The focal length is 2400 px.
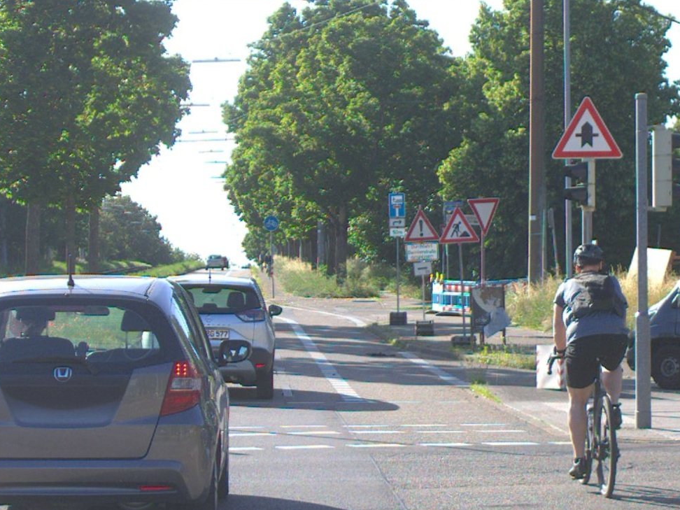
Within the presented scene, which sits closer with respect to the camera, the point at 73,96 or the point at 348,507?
the point at 348,507

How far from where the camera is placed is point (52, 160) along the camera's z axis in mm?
49659

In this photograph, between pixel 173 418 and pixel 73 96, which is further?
pixel 73 96

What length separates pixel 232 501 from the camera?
50.7 feet

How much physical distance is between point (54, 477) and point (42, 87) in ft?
113

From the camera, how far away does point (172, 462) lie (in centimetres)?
1263

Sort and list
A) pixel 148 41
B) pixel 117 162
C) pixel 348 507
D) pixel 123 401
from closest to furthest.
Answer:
pixel 123 401 → pixel 348 507 → pixel 148 41 → pixel 117 162

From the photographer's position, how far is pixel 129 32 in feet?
168

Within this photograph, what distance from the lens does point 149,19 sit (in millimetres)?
47182

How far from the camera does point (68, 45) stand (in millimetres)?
46485

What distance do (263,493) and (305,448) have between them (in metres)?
4.35

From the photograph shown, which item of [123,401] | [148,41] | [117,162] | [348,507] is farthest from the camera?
[117,162]

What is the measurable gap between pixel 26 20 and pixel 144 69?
13.8 ft

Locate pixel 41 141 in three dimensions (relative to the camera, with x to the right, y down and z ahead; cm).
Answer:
(-600, -227, 4813)

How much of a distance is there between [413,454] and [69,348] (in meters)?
6.09

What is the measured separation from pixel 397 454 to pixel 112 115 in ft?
104

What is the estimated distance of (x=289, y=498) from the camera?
15749 mm

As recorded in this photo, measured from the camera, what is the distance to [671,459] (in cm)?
1971

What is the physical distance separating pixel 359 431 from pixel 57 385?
10.4 meters

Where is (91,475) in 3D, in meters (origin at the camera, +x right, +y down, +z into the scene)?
(-1.31, 1.15, 12.55)

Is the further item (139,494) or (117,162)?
(117,162)

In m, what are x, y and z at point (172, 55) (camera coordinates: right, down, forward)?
(-3.43, -4.06, 49.10)

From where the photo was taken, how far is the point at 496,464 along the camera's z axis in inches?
744
